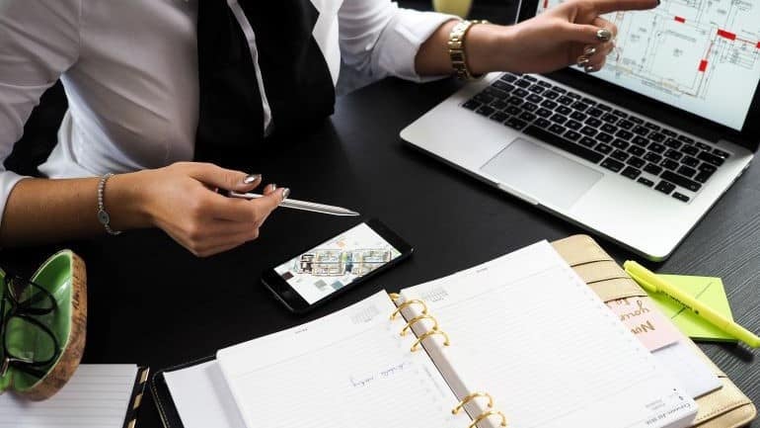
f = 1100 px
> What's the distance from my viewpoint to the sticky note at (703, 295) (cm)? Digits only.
95.2
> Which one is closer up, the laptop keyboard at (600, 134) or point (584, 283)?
point (584, 283)
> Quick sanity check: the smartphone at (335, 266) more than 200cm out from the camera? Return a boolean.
False
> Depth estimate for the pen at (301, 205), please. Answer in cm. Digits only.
100.2
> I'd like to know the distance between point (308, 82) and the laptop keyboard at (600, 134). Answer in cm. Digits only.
30.2
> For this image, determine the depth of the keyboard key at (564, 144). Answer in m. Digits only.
1.101
